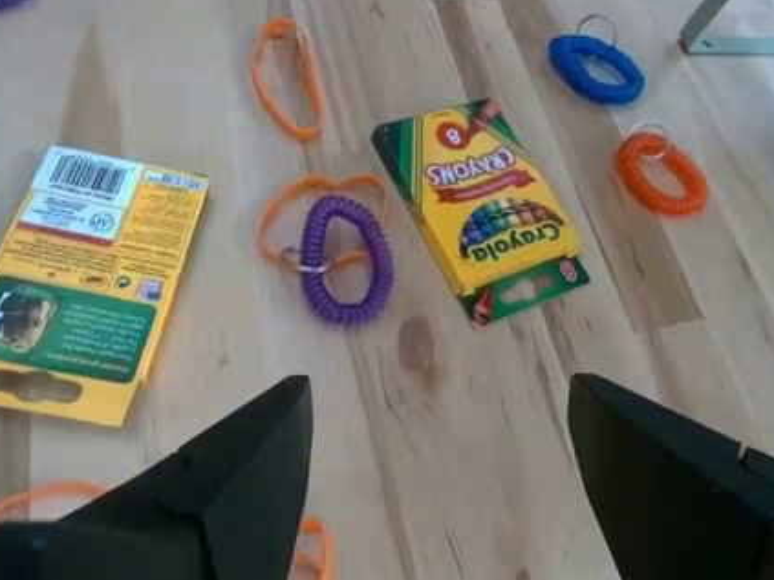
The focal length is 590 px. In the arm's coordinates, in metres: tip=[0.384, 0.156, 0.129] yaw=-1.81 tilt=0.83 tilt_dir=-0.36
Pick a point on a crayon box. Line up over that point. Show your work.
Crayon box: pixel (487, 213)
Going straight down, the gripper lands at: (378, 492)
Error right in the image ≈ 0.051 m
Error up in the image ≈ 0.130 m
Image right, in the arm's axes = (cos(yaw), sin(yaw)) = (cos(-1.81), sin(-1.81)) = (-0.237, -0.972)
Image up, in the arm's axes = (-sin(yaw), cos(yaw)) = (0.972, -0.237)
Move = error right × image right + error up × image up = 0.051 × (-0.237, -0.972) + 0.130 × (0.972, -0.237) = (0.114, -0.080) m
Goal = tip + move = (0.384, 0.156) + (0.114, -0.080) = (0.498, 0.076) m
Length of the move = √(0.114² + (-0.080)²) = 0.139 m
Lined up already (within 0.02 m)? 0.139 ≥ 0.02, so no
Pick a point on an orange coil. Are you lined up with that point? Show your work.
Orange coil: pixel (646, 147)
Going straight down, the gripper lands at: (378, 492)
Error right in the image ≈ 0.151 m
Error up in the image ≈ 0.190 m
Image right, in the arm's axes = (cos(yaw), sin(yaw)) = (cos(-1.81), sin(-1.81)) = (-0.237, -0.972)
Image up, in the arm's axes = (-sin(yaw), cos(yaw)) = (0.972, -0.237)
Move = error right × image right + error up × image up = 0.151 × (-0.237, -0.972) + 0.190 × (0.972, -0.237) = (0.149, -0.192) m
Goal = tip + move = (0.384, 0.156) + (0.149, -0.192) = (0.533, -0.036) m
Length of the move = √(0.149² + (-0.192)²) = 0.243 m
Lined up (within 0.02 m)? 0.243 ≥ 0.02, so no
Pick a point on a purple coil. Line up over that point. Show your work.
Purple coil: pixel (333, 205)
Going straight down, the gripper lands at: (378, 492)
Error right in the image ≈ -0.024 m
Error up in the image ≈ 0.119 m
Image right, in the arm's axes = (cos(yaw), sin(yaw)) = (cos(-1.81), sin(-1.81)) = (-0.237, -0.972)
Image up, in the arm's axes = (-sin(yaw), cos(yaw)) = (0.972, -0.237)
Move = error right × image right + error up × image up = -0.024 × (-0.237, -0.972) + 0.119 × (0.972, -0.237) = (0.121, -0.005) m
Goal = tip + move = (0.384, 0.156) + (0.121, -0.005) = (0.505, 0.151) m
Length of the move = √(0.121² + (-0.005)²) = 0.121 m
Lined up already (within 0.02 m)? 0.121 ≥ 0.02, so no
